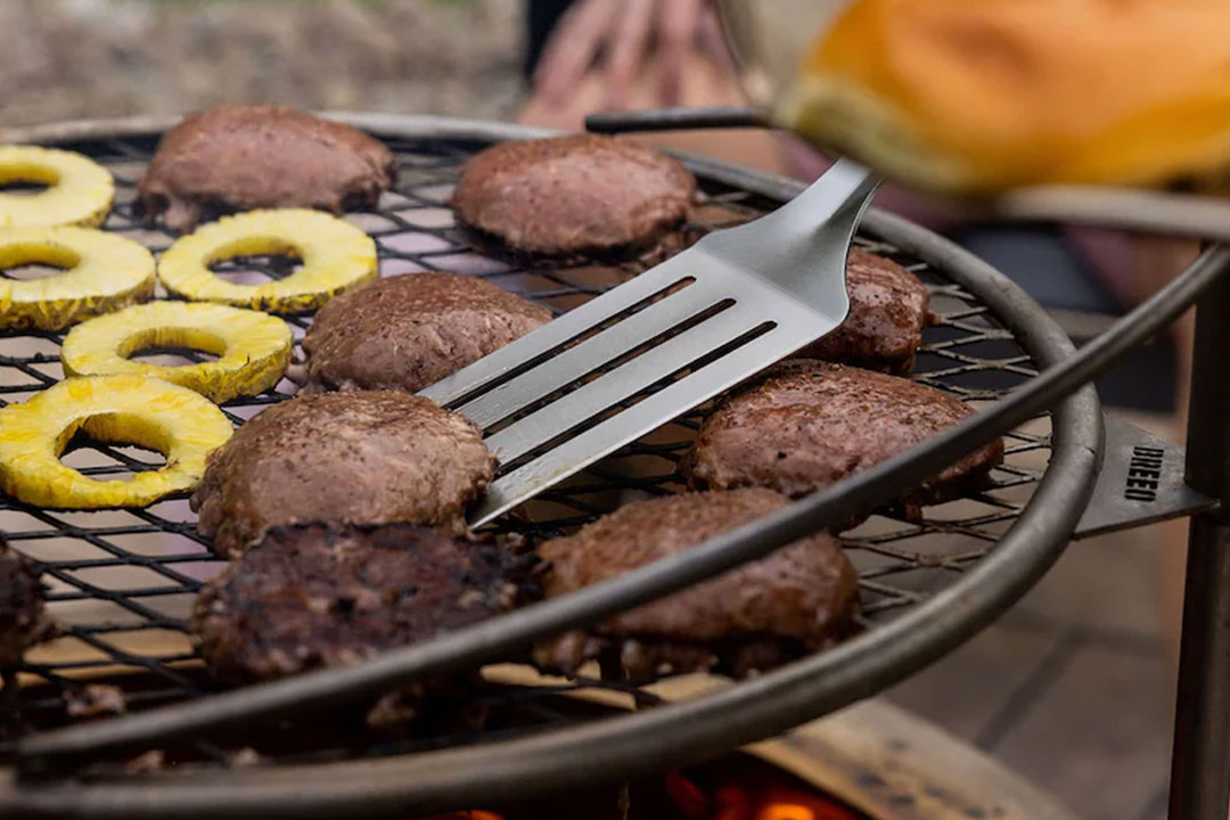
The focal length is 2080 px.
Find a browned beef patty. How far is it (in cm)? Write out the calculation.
Position in the image: (710, 607)
Edge pixels: (544, 585), (855, 595)
Apparent size = sqrt((855 - 544)^2 + (595 - 585)^2) = 311 px
Real size: about 9.2 cm
Distance = focal length * real size / apparent size = 2080 * 9.2 / 311 = 61.5 cm
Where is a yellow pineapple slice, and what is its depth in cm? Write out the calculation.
Position in the image: (186, 328)
Edge pixels: (65, 341), (289, 351)
Apparent size = sqrt((289 - 65)^2 + (351 - 341)^2) = 224 px
Real size: about 8.3 cm
Distance = focal length * real size / apparent size = 2080 * 8.3 / 224 = 77.1 cm
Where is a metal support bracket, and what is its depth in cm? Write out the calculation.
Position in the image: (1139, 483)
Edge pixels: (1073, 534), (1183, 460)
Apparent size = sqrt((1183 - 1073)^2 + (534 - 460)^2) = 133 px
Real size: about 4.4 cm
Distance = focal length * real size / apparent size = 2080 * 4.4 / 133 = 68.8 cm
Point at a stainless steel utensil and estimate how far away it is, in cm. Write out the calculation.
Position in the image: (662, 341)
Edge pixels: (470, 517), (876, 186)
Apparent size = sqrt((876 - 470)^2 + (517 - 186)^2) = 524 px
Real size: about 18.2 cm
Distance = focal length * real size / apparent size = 2080 * 18.2 / 524 = 72.2 cm
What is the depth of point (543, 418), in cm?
69.7
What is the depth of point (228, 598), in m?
0.619
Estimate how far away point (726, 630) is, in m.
0.613
